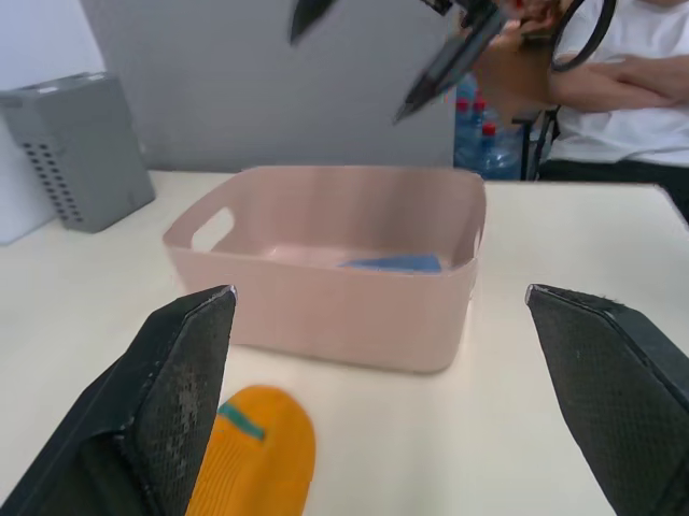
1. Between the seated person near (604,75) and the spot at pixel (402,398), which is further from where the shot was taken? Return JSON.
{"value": "seated person near (604,75)"}
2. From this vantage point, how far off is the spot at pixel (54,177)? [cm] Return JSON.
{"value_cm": 53.3}
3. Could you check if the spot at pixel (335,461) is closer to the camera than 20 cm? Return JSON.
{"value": false}
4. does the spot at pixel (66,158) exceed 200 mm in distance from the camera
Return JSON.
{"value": true}
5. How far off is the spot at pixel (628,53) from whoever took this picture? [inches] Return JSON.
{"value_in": 34.2}
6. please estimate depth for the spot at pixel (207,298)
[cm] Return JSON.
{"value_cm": 8.5}
